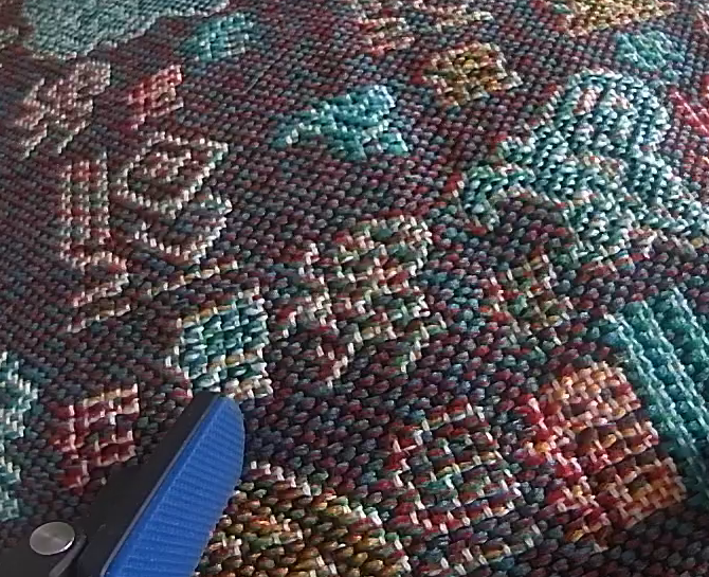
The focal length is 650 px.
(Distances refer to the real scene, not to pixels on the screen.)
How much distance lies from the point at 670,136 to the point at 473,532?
0.342 ft

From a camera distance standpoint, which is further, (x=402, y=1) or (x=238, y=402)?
(x=402, y=1)

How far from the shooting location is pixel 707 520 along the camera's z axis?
0.326ft

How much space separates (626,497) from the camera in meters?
0.105

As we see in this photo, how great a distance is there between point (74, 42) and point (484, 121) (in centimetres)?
14.8

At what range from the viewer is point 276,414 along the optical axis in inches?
4.93

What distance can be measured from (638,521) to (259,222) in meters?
0.102

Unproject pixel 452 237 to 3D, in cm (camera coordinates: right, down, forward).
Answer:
(2.1, -1.1, 13.9)

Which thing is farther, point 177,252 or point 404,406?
point 177,252

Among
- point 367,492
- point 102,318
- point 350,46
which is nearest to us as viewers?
point 367,492

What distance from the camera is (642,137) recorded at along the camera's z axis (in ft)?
0.470

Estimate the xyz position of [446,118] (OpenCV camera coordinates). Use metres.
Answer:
(0.022, -0.042, 0.157)

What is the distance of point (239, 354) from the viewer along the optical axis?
13.3 centimetres

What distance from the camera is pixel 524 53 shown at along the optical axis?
165mm

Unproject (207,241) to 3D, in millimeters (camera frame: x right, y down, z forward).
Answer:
(-34, -10, 149)

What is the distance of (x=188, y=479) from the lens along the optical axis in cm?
9.9

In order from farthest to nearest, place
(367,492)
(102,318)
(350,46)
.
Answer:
1. (350,46)
2. (102,318)
3. (367,492)

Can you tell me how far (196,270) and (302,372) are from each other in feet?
0.119

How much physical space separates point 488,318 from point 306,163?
6.0 centimetres

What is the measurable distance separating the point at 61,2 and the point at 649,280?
229mm

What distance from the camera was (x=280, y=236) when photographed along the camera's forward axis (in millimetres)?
146

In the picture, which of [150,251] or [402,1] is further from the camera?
[402,1]

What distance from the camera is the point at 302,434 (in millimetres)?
122
